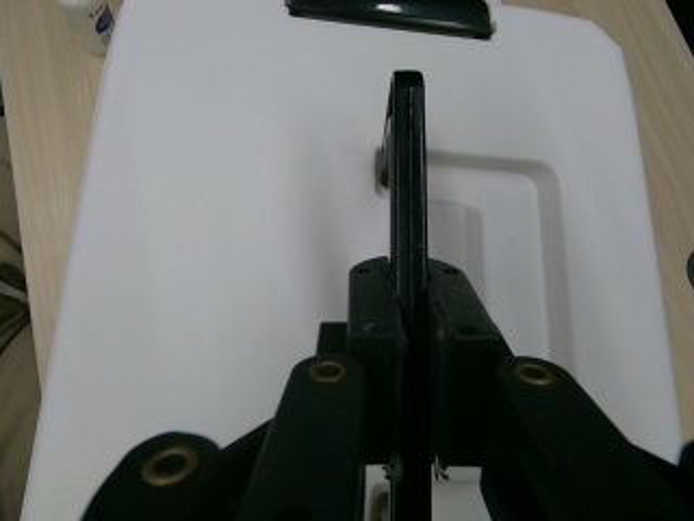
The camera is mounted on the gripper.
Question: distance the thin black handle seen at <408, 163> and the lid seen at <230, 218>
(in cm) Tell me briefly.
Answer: Estimated: 8.9 cm.

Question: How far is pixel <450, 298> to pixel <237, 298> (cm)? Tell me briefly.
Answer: Somewhere around 9.5 cm.

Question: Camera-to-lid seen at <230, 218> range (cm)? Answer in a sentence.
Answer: The camera is 17.1 cm from the lid seen at <230, 218>.

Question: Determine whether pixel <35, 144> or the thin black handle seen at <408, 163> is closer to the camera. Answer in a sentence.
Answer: Pretty sure it's the thin black handle seen at <408, 163>.

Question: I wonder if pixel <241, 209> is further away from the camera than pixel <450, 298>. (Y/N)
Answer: Y

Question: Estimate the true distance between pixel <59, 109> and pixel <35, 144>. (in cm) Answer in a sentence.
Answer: The distance is about 3.2 cm.

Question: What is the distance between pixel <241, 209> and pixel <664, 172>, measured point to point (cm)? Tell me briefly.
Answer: Close to 40.5 cm.

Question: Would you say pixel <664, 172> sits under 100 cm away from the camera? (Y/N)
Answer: Y

